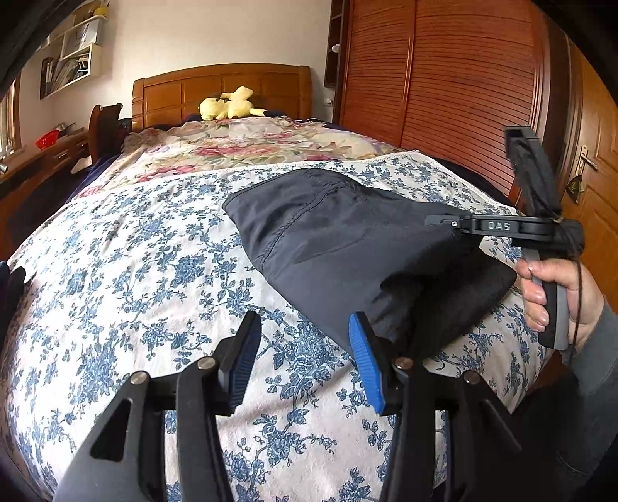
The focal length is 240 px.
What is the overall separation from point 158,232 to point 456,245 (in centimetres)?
45.5

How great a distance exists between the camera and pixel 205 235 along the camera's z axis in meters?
0.371

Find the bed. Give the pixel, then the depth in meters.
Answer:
(116, 278), 0.267 meters

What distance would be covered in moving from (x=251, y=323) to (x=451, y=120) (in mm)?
1078

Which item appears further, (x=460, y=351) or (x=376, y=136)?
(x=376, y=136)

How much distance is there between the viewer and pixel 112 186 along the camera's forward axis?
57.0 cm

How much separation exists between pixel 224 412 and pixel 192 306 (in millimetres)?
214

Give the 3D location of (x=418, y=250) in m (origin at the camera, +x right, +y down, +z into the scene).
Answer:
(0.097, -0.005, 0.191)

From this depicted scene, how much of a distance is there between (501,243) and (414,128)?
85.1cm

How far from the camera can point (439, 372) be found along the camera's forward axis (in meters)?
0.178

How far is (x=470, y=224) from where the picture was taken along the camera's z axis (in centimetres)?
17.3

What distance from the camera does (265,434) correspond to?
0.138 m

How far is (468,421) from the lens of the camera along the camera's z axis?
0.047m

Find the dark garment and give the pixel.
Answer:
(340, 247)

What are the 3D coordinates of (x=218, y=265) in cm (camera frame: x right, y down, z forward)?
(-12.4, 1.2, 31.4)

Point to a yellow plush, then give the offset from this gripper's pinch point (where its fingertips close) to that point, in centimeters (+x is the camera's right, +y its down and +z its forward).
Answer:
(228, 104), offset (-54.4, -108.6, 120.2)

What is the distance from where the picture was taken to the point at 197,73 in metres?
1.229

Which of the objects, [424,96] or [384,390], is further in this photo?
[424,96]

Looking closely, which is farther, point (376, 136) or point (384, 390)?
point (376, 136)

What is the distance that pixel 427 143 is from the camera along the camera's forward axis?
90.3 centimetres
